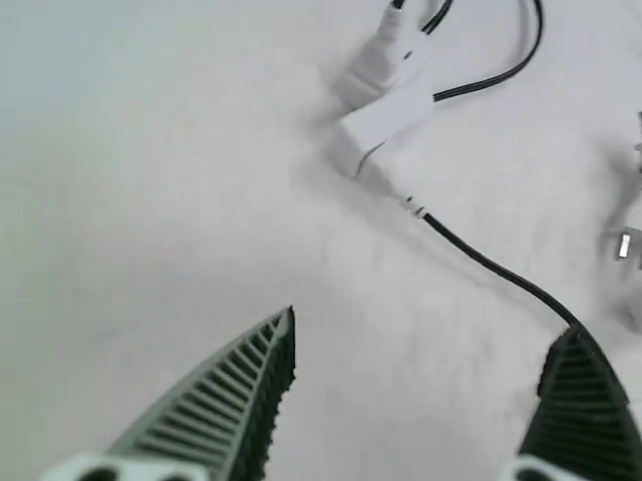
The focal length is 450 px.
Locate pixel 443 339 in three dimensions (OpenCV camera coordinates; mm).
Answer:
(57, 45, 211)

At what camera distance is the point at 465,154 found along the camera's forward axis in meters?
0.24

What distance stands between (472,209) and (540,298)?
0.05 m

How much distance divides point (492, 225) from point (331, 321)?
95 mm

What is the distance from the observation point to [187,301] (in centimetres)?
21.1

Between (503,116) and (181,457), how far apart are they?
0.776 feet

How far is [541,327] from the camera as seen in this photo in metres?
0.21

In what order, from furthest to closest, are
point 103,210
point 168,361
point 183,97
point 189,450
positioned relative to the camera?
point 183,97 → point 103,210 → point 168,361 → point 189,450

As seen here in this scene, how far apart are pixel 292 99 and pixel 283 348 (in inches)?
6.75

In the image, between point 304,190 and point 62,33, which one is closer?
point 304,190

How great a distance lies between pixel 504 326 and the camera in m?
0.21

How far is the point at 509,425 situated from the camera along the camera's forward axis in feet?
0.66

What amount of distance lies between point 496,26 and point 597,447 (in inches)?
9.90

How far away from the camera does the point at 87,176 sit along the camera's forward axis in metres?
0.23

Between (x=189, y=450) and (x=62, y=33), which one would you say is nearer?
(x=189, y=450)

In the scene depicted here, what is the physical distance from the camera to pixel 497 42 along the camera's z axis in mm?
265

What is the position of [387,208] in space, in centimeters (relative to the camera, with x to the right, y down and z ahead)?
(3.4, -1.7, 23.0)

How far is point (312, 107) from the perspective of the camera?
9.69 inches

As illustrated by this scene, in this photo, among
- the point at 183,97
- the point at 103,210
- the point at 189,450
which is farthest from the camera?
the point at 183,97

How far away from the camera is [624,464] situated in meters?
0.08

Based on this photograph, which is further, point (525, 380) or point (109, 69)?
point (109, 69)

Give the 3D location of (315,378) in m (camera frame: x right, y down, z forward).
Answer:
(-0.003, 0.061, 0.203)

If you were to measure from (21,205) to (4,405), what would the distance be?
9.3 cm
